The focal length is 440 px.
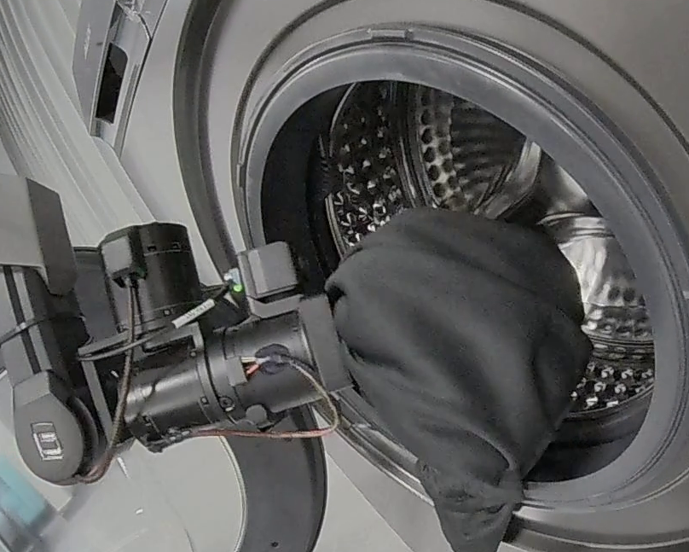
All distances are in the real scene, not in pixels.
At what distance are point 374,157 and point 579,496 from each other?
0.296 meters

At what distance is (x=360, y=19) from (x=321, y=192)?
0.184 m

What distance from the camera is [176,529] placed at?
41.0 cm

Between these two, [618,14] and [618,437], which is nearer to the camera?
[618,14]

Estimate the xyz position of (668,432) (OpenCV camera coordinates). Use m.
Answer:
(0.154, 0.071, 0.166)

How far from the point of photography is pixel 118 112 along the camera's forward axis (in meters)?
0.407

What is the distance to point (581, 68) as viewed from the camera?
137 millimetres

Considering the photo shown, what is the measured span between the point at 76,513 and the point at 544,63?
0.526 meters

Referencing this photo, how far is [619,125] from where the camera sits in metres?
0.135

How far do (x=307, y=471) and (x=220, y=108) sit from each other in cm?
32.6

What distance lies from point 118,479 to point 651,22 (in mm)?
493

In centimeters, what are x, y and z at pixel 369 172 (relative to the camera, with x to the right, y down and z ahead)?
(1.8, -8.4, 36.8)

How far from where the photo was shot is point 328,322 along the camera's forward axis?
0.244 metres

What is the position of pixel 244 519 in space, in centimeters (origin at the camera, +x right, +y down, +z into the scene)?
(-11.5, 24.2, 42.2)

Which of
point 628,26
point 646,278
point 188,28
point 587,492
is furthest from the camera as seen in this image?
point 188,28

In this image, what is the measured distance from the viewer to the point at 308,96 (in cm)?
23.3

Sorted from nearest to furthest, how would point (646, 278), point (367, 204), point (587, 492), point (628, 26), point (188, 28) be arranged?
point (628, 26), point (646, 278), point (587, 492), point (188, 28), point (367, 204)

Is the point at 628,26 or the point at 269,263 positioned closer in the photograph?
the point at 628,26

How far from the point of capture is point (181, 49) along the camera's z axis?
286mm

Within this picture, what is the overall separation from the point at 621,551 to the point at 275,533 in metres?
0.346

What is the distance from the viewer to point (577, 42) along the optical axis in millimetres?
134

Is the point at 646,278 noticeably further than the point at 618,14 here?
Yes

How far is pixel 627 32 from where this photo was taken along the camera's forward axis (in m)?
0.119
